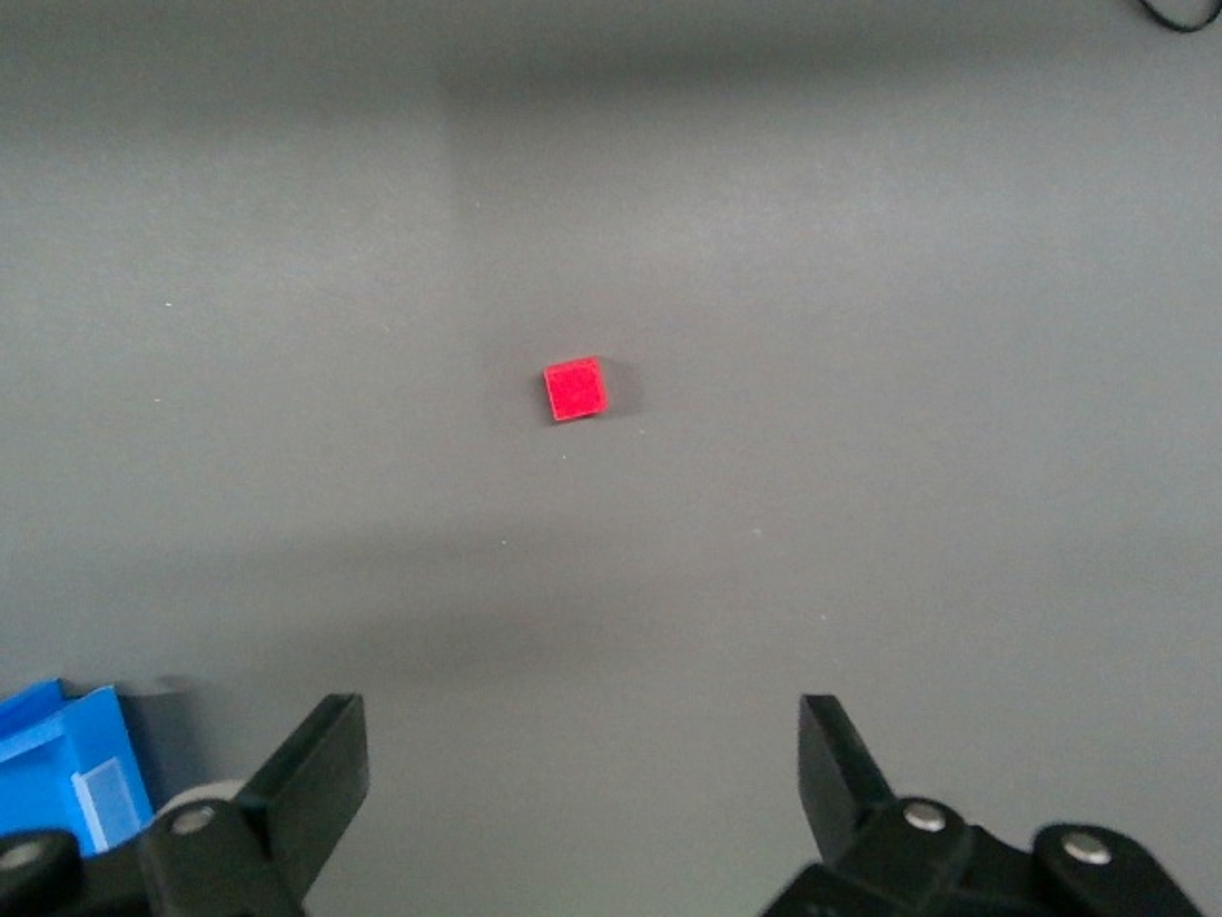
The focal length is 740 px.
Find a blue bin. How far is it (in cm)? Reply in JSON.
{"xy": [58, 767], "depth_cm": 52.0}
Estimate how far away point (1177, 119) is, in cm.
50.4
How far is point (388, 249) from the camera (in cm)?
51.9
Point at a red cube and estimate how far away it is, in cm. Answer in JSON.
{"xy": [575, 390], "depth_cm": 51.6}
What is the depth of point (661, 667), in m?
0.58
